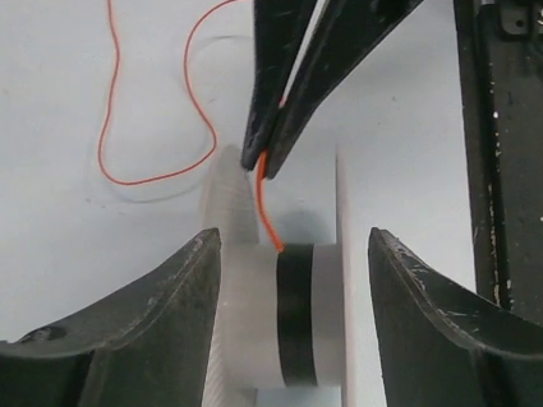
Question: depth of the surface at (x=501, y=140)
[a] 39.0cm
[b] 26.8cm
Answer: [a] 39.0cm

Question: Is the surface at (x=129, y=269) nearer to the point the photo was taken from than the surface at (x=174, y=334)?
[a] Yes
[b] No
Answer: [b] No

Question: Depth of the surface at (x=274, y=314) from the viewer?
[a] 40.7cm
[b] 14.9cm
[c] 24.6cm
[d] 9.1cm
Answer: [c] 24.6cm

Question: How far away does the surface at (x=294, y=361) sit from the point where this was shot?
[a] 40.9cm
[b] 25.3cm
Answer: [b] 25.3cm

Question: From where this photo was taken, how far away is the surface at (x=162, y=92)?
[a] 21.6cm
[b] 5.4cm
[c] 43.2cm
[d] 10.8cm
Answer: [c] 43.2cm

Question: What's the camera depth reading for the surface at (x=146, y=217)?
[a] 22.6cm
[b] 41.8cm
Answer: [b] 41.8cm

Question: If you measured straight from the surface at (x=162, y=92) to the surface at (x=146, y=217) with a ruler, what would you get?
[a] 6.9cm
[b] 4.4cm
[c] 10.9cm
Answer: [c] 10.9cm

